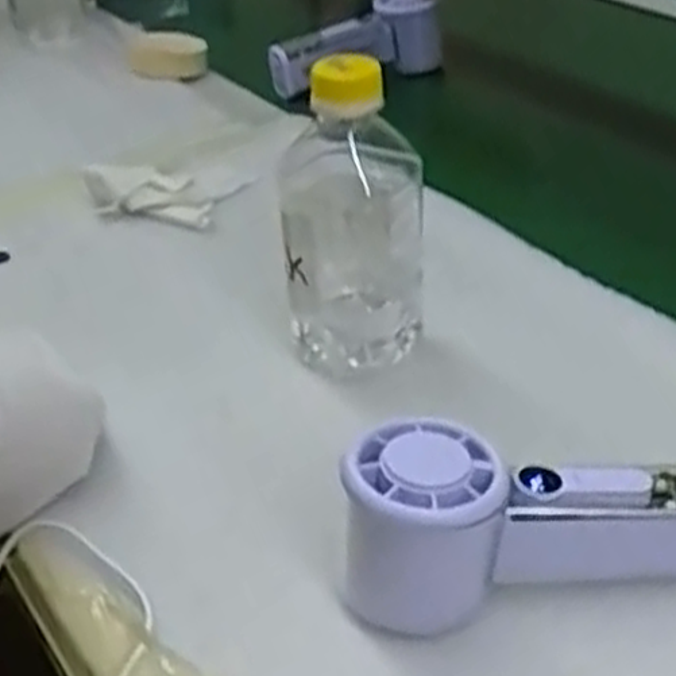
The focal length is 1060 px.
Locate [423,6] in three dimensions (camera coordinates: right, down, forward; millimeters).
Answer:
(69, -270, 865)

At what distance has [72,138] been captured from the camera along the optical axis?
111.6cm

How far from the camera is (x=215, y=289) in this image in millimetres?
682

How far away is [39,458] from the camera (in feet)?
1.344

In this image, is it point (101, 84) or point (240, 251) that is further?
point (101, 84)

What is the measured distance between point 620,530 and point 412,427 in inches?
3.27

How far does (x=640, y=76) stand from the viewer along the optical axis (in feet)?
4.428

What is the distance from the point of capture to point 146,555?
790 mm

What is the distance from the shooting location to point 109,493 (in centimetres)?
77.4

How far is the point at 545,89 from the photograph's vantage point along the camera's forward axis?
88.0 cm

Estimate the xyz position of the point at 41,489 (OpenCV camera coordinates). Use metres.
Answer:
(-0.118, 0.060, 0.426)

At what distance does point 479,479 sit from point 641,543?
0.070 metres

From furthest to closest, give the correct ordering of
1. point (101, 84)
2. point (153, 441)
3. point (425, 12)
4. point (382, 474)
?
point (101, 84) → point (425, 12) → point (153, 441) → point (382, 474)

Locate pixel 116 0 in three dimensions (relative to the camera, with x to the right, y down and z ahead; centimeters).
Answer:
(-23.0, -35.2, 112.3)

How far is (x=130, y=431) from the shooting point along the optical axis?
2.464 ft

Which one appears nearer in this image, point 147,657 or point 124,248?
point 147,657

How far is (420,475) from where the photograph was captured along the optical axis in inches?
14.15

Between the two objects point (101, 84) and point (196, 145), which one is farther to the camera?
point (101, 84)

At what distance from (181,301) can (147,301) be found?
0.021 m

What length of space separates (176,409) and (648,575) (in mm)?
427

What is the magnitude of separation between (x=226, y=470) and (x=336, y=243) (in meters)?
0.290

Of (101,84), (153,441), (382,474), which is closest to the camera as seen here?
(382,474)

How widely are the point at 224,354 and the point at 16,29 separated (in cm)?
47.2
